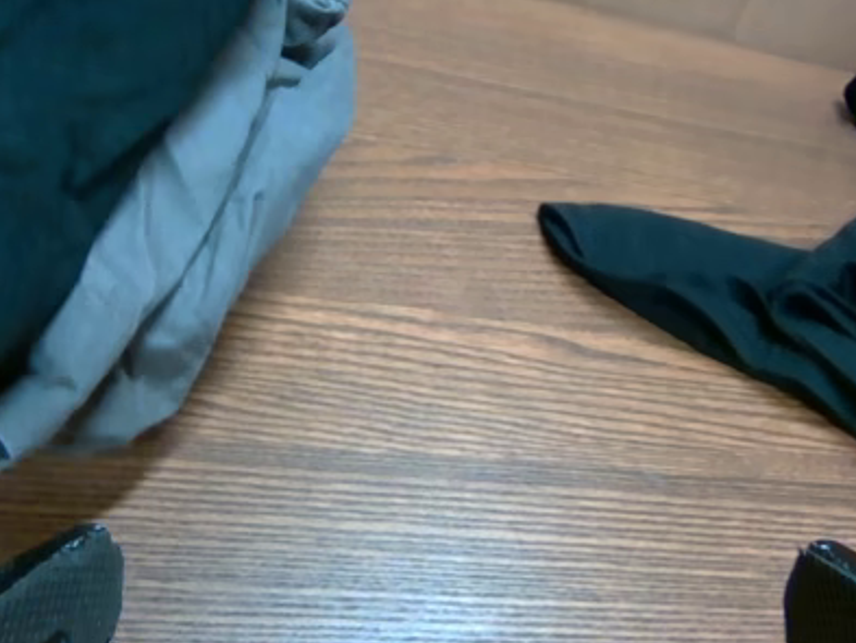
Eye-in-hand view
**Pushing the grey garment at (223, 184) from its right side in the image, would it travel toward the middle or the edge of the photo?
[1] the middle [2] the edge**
[2]

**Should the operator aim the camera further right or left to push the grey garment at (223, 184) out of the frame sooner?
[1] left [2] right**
[2]

